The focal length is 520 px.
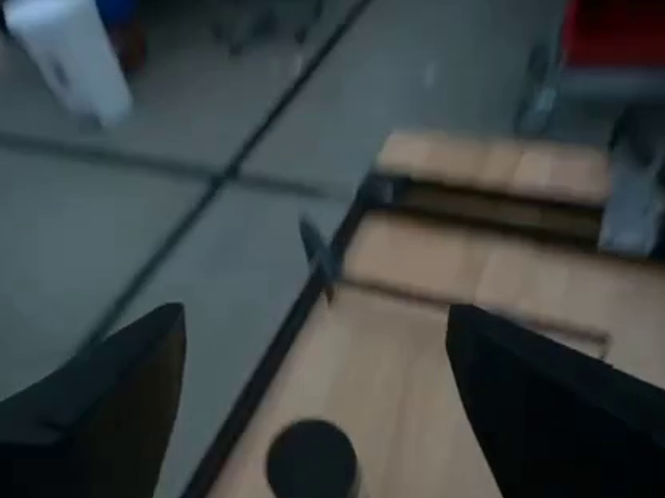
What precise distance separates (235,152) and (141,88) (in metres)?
1.03

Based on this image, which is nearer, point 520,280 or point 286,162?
point 520,280

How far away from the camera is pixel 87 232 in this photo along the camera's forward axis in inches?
80.30

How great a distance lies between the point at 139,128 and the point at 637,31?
6.970 ft

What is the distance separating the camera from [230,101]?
2585mm

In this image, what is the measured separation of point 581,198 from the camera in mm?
672

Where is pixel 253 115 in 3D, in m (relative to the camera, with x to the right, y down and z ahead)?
(-0.384, -0.641, 2.448)

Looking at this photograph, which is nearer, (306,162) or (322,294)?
(322,294)

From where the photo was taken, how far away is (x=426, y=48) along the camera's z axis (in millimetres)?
2620

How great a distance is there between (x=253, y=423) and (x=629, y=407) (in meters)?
0.51

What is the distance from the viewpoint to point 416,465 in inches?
19.25

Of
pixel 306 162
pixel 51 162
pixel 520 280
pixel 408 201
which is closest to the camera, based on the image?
pixel 520 280

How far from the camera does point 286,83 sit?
2.62 metres

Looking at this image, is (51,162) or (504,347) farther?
(51,162)

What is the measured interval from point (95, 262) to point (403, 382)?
1675 mm

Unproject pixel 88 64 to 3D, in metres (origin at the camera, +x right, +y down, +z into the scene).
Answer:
(-1.216, -0.923, 2.437)

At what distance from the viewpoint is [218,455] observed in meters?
0.50

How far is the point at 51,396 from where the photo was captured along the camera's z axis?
0.207 feet

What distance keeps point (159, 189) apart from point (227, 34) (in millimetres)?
1460

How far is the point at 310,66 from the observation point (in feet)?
8.86

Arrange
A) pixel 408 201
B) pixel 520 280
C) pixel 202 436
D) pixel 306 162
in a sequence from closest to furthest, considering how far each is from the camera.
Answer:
pixel 520 280
pixel 408 201
pixel 202 436
pixel 306 162

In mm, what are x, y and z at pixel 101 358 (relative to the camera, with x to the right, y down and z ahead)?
(-35, 17, 76)

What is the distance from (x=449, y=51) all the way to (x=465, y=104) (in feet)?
1.50
